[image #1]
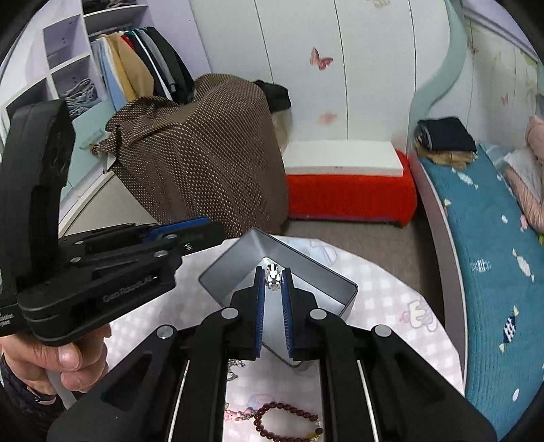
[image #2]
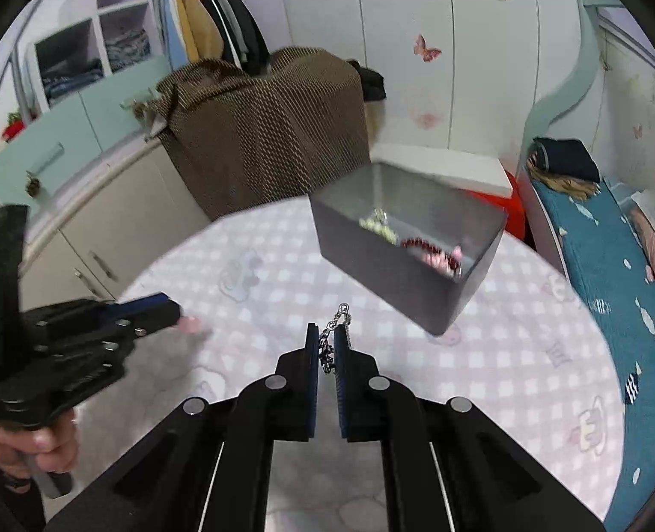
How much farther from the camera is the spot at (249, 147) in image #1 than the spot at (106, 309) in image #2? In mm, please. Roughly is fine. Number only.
590
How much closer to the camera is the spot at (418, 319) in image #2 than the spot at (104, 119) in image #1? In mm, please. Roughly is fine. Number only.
423
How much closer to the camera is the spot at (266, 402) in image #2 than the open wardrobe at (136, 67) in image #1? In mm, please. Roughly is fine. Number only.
546
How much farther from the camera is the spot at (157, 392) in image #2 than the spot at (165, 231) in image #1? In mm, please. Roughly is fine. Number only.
45
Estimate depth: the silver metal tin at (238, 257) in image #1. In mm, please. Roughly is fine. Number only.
255
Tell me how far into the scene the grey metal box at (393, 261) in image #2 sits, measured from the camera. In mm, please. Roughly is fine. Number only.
176
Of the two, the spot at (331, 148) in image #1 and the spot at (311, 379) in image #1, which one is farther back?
spot at (331, 148) in image #1
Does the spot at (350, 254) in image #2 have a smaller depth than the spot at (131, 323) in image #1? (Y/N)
Y.
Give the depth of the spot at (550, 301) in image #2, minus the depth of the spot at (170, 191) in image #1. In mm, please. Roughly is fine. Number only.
-526
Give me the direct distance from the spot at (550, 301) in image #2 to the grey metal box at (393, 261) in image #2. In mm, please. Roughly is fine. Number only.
170
